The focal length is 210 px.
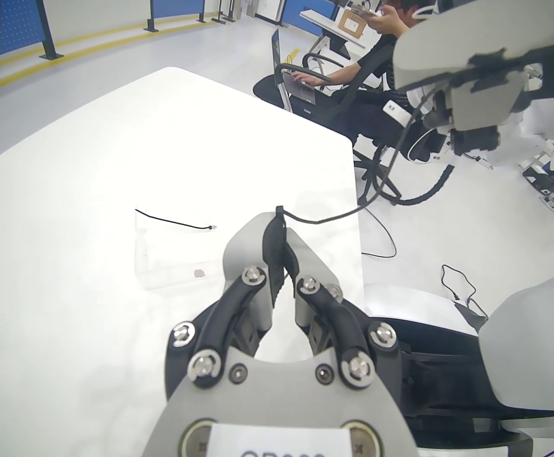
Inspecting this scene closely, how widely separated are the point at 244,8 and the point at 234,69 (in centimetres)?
367.4

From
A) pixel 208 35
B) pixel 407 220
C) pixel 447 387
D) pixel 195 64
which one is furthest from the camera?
pixel 208 35

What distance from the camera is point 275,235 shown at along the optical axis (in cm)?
12.0

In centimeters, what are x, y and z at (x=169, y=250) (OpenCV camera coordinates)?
(-14.8, 2.9, 26.7)

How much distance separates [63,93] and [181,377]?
215.4cm

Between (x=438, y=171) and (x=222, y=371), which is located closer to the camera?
(x=222, y=371)

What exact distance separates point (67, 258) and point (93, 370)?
0.423 feet

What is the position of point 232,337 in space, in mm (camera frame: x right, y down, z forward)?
(-18, 40, 74)

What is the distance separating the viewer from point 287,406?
55 millimetres

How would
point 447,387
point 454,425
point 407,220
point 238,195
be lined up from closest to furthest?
point 238,195, point 454,425, point 447,387, point 407,220

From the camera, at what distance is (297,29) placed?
4.874 metres

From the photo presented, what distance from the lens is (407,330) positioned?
628 mm

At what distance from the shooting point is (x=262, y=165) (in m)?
0.437

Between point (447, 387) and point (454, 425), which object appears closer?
point (454, 425)

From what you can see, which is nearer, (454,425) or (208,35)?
(454,425)

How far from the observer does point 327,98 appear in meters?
1.141

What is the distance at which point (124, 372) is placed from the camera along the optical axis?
18.2cm

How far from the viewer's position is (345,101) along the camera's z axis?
1004 mm

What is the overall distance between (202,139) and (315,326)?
449mm

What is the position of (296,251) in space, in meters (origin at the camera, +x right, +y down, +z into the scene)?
(0.008, 0.013, 0.115)

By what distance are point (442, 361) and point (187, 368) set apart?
0.801 m

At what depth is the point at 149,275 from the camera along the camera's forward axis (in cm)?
24.1

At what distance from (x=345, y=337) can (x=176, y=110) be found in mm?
558
